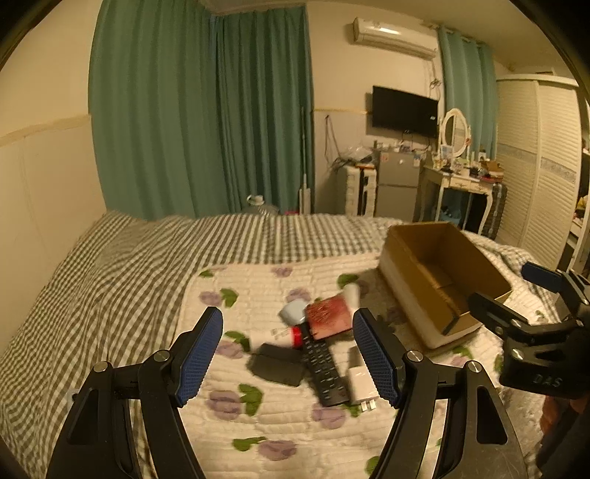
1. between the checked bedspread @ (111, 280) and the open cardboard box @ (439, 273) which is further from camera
The more distant is the open cardboard box.
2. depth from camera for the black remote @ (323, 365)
28.0 centimetres, roughly.
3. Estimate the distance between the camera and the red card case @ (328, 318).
Its depth is about 33.2 centimetres.
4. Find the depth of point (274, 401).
Estimated at 22.9 centimetres.
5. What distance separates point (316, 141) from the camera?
192.7 centimetres.
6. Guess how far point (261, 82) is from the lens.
168.8 centimetres.
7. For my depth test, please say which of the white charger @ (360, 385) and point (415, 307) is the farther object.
Point (415, 307) is further.
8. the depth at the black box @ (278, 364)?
Somewhere near 26.1 centimetres.
